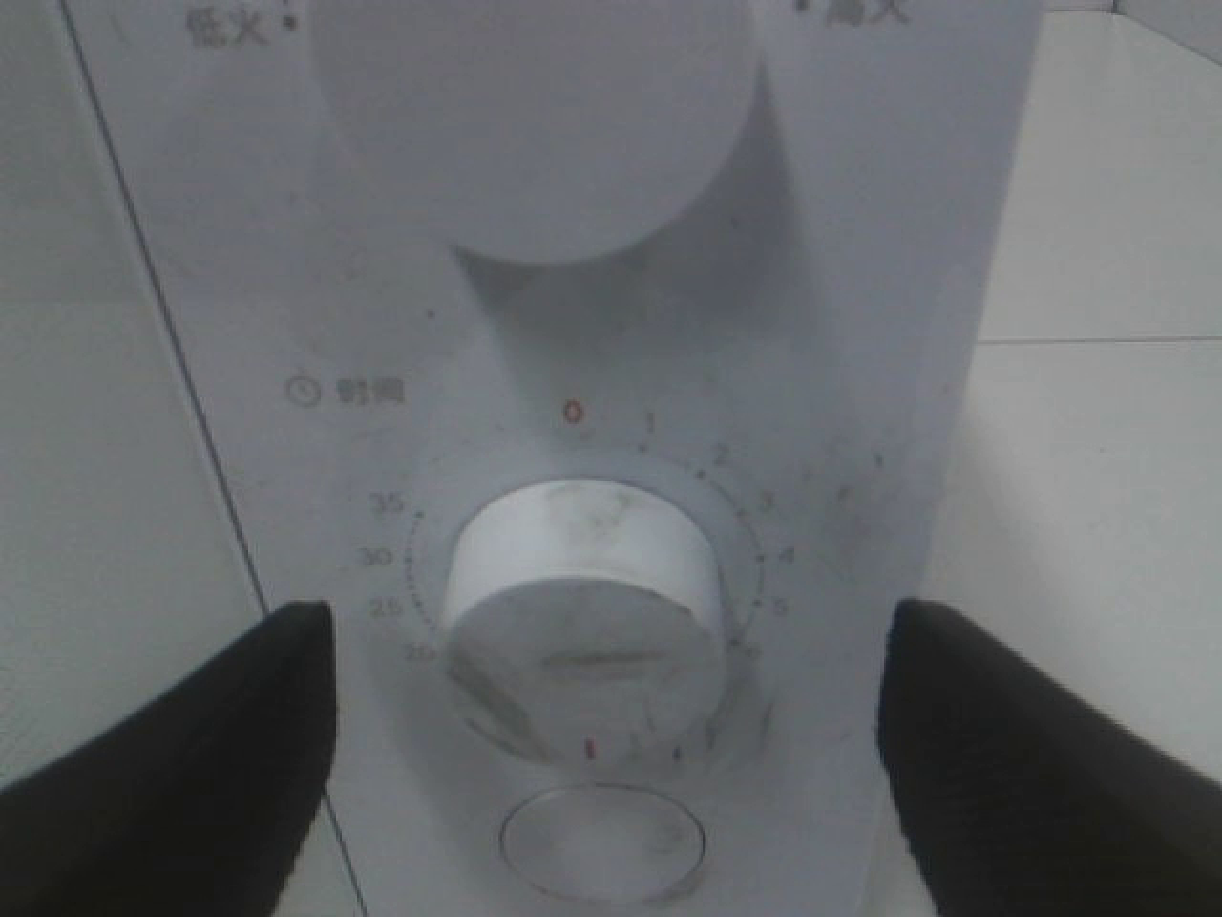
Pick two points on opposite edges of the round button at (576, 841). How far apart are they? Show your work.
Actual size ~ 3.6 cm
Edges: (500, 835), (704, 852)
Size in pixels = sqrt((704 - 500)**2 + (852 - 835)**2) = 205 px
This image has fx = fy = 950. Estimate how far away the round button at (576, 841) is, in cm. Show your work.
Distance = focal length * actual size / size in pixels = 950 * 3.6 / 205 = 16.7 cm
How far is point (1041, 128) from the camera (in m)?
0.634
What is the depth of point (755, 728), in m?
0.151
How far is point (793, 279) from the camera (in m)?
0.108
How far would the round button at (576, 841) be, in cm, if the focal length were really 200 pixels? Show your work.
Distance = focal length * actual size / size in pixels = 200 * 3.6 / 205 = 3.5 cm
